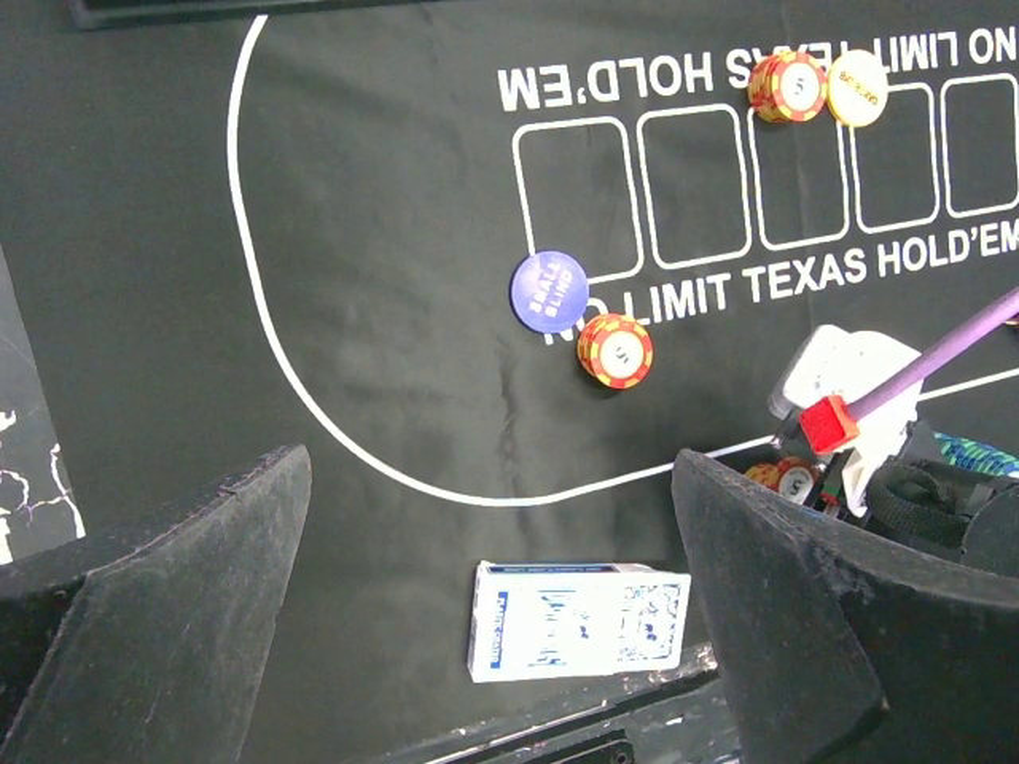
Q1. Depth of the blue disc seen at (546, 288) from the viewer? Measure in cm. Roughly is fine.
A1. ~36 cm.

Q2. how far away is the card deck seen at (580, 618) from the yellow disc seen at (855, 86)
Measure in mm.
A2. ~387 mm.

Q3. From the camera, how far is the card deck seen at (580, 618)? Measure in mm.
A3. ~377 mm.

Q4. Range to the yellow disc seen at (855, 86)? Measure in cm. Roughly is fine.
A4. ~41 cm.

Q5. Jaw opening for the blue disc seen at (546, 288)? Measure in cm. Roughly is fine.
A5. ~5 cm.

